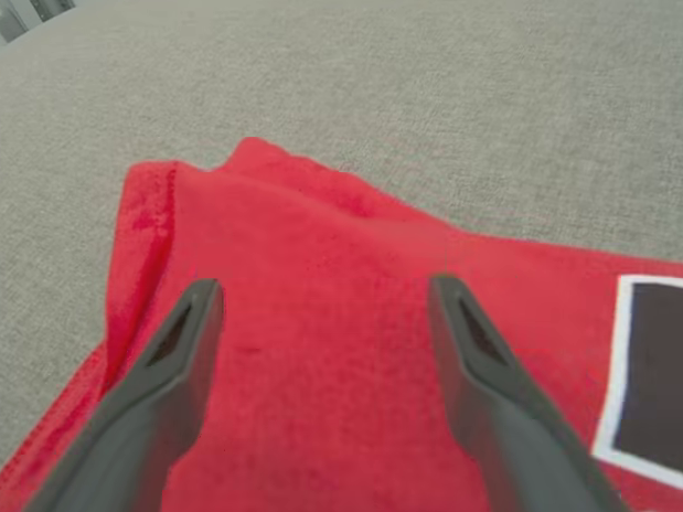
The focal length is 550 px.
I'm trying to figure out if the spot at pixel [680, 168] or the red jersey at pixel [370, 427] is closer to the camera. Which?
The red jersey at pixel [370, 427] is nearer.
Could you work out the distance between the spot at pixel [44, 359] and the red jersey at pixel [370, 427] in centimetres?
About 14.4 cm, straight-line.
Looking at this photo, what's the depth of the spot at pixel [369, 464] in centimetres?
It's roughly 11.4 cm from the lens.
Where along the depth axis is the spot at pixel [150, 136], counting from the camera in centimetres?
It's about 27.9 cm away.
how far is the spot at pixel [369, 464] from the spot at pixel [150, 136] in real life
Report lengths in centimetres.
Estimated: 22.3 cm.
